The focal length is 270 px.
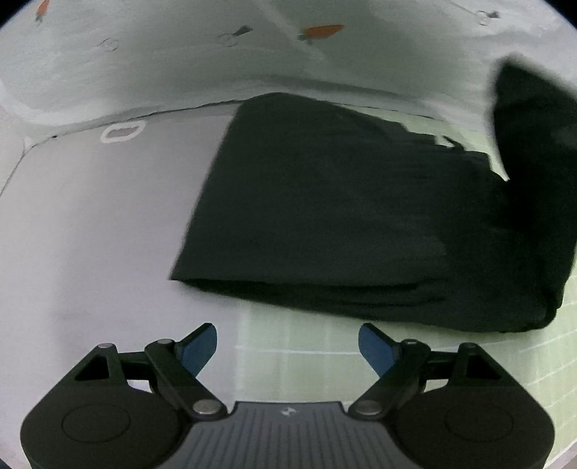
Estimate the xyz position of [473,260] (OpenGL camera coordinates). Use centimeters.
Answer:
(20.3, -2.4, -24.7)

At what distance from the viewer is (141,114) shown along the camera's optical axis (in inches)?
16.93

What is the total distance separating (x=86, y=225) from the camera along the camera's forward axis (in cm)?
29.9

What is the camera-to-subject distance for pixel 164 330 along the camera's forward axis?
0.234 metres

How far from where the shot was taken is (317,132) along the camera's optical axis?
1.041ft

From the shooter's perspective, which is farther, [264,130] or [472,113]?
[472,113]

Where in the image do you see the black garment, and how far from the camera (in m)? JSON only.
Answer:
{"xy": [324, 217], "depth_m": 0.265}

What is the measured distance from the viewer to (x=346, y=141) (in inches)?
12.29

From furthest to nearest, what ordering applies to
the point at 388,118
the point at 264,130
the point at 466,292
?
the point at 388,118 → the point at 264,130 → the point at 466,292

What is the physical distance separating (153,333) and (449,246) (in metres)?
0.320

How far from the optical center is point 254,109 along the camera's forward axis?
328 millimetres

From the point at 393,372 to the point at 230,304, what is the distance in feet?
0.665

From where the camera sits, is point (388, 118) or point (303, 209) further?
point (388, 118)

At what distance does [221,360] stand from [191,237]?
120mm

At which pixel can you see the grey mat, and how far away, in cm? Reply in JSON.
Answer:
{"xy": [88, 217], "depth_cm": 30.6}

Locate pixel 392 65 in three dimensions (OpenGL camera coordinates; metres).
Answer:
(0.184, 0.308, -0.393)

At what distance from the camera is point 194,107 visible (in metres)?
0.434

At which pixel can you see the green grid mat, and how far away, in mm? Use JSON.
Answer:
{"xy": [288, 337], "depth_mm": 237}

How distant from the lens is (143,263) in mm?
272

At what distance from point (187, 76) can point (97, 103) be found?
0.699 ft
